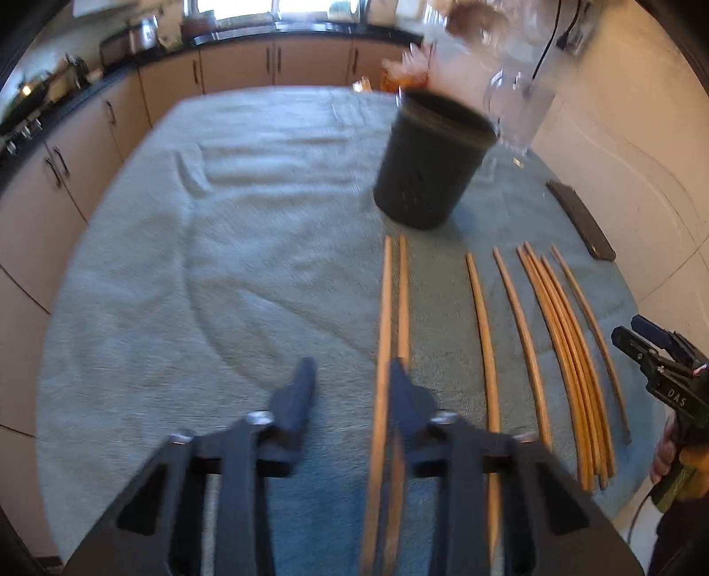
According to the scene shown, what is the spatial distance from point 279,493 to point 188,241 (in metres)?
0.186

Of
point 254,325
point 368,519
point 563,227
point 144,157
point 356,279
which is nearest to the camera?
point 368,519

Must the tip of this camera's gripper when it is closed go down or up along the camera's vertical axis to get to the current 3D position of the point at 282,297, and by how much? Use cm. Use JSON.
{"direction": "up", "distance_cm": 3.3}

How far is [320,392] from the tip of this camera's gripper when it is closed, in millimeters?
31

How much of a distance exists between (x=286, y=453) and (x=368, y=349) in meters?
0.099

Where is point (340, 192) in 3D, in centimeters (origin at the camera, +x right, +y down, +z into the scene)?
(-1.0, -9.2, 23.5)

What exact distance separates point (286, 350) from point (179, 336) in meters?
0.071

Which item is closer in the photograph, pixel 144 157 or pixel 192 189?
pixel 192 189

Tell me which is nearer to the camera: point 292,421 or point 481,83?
point 292,421

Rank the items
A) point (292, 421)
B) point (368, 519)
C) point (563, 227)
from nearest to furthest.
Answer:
point (292, 421) → point (368, 519) → point (563, 227)

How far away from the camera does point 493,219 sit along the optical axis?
0.846 ft

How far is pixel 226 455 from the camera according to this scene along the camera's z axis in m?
0.062

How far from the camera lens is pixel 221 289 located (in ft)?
0.550

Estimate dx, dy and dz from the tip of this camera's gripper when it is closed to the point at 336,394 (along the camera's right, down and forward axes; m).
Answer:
(-0.009, 0.021, 0.016)

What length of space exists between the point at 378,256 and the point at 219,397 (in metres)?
0.145

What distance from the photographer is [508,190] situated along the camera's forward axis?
302mm

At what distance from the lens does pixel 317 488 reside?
4.57 inches

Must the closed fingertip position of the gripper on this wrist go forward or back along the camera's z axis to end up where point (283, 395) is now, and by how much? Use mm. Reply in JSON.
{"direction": "back", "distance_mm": 34}

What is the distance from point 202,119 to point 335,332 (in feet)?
1.239

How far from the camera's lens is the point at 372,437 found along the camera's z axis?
13.5 centimetres

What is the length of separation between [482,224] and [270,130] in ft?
0.898

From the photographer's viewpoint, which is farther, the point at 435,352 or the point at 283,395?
the point at 435,352

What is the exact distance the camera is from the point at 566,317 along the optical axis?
0.197m

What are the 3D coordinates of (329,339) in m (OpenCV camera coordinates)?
(-0.014, 0.027, 0.163)

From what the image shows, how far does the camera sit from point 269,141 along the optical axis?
10.65 inches

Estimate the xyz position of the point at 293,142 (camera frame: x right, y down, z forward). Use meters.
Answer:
(-0.068, -0.177, 0.275)

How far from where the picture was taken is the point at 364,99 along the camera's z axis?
0.389 metres
